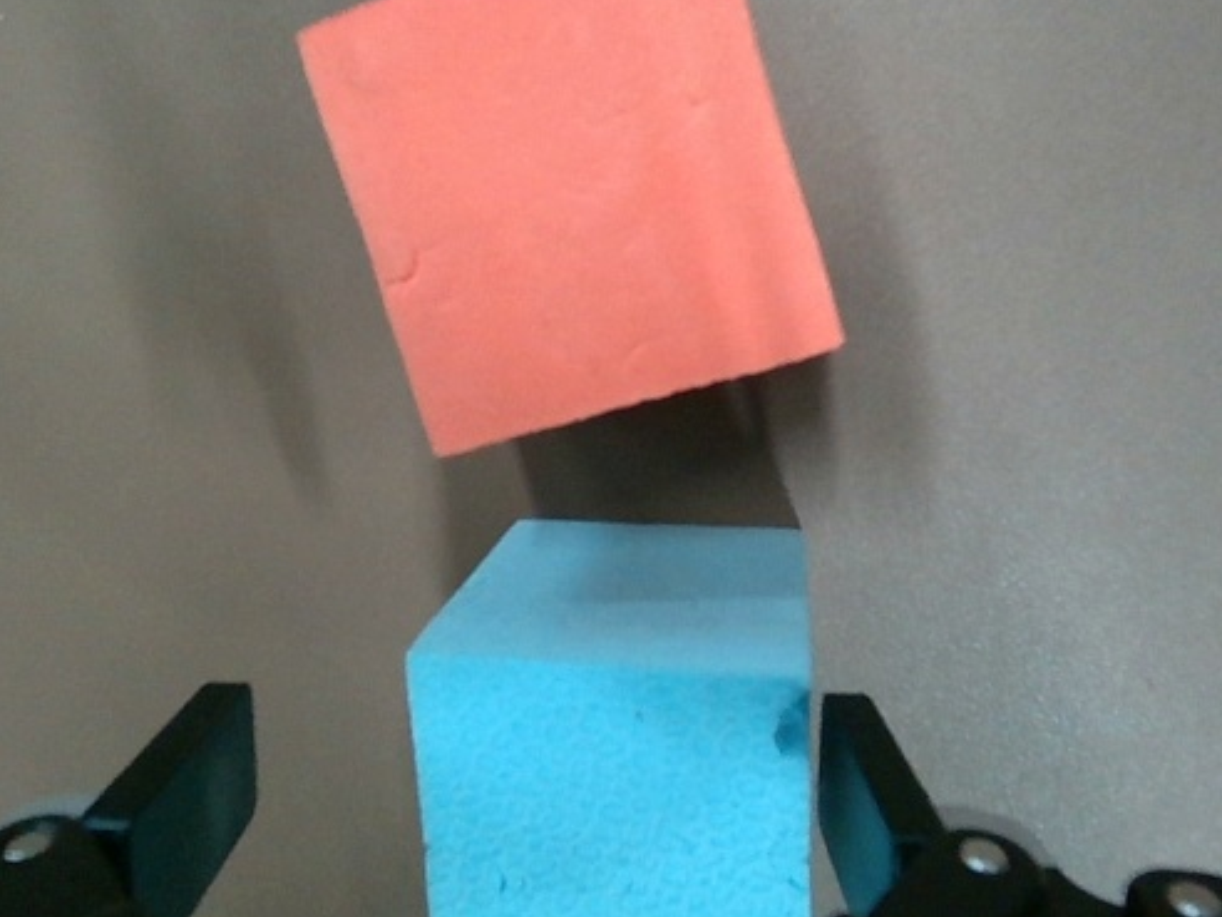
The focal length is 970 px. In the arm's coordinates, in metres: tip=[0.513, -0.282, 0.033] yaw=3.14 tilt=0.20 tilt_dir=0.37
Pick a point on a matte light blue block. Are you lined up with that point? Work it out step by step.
Matte light blue block: pixel (609, 684)
Going straight down, the gripper lands at: (538, 742)
Error right in the image ≈ 0.017 m
Error up in the image ≈ 0.023 m
Image right, in the arm's axes = (cos(yaw), sin(yaw)) = (cos(3.14), sin(3.14)) = (-1.000, 0.002)
Image up, in the arm's axes = (-sin(yaw), cos(yaw)) = (-0.002, -1.000)
Move = error right × image right + error up × image up = 0.017 × (-1.000, 0.002) + 0.023 × (-0.002, -1.000) = (-0.017, -0.023) m
New position = tip + move = (0.513, -0.282) + (-0.017, -0.023) = (0.496, -0.305) m
Distance to move = √((-0.017)² + (-0.023)²) = 0.029 m
Lined up (within 0.02 m)? 0.029 ≥ 0.02, so no
